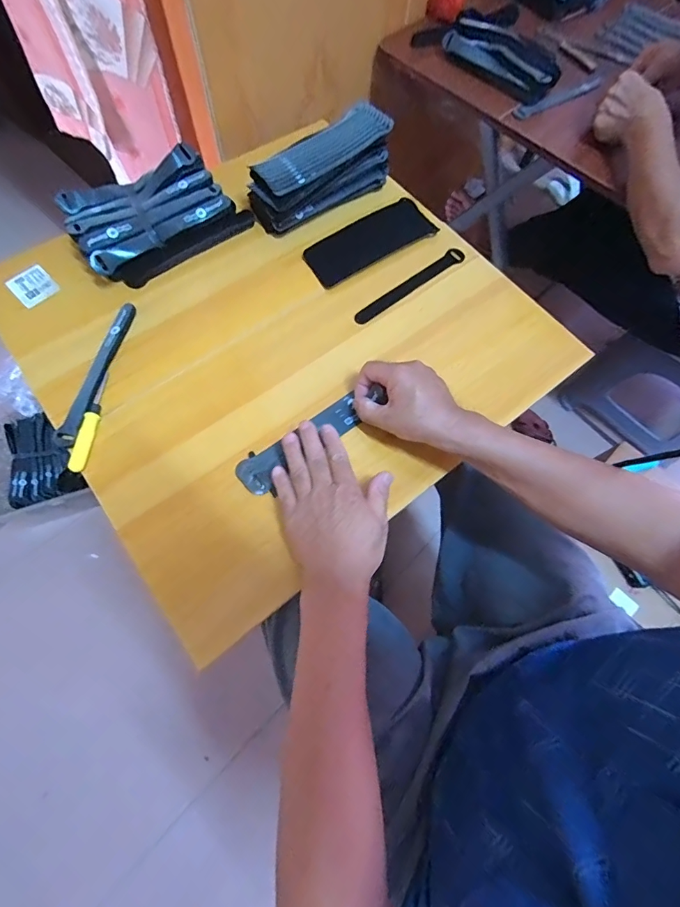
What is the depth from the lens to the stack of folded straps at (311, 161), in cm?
58.3
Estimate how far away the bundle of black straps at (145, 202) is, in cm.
55.7
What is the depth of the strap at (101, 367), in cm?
49.4
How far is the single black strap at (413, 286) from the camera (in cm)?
57.6
